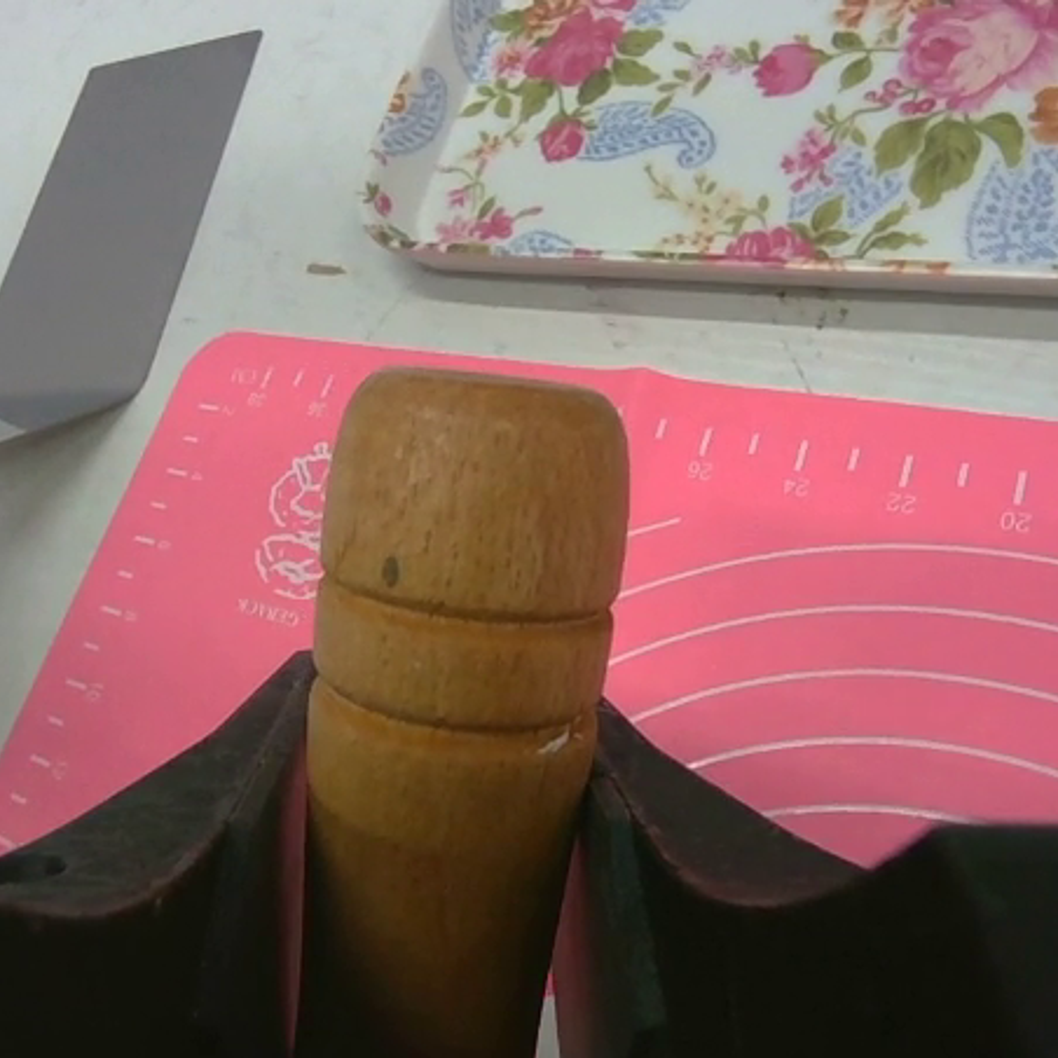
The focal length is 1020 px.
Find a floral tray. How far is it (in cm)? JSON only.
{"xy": [1012, 146], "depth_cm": 20.5}
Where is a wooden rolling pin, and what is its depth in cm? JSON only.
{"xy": [481, 462], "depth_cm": 8.4}
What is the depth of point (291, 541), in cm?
23.7
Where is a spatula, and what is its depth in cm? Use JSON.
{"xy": [73, 328], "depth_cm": 29.8}
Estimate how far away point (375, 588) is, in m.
0.09
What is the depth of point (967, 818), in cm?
16.4
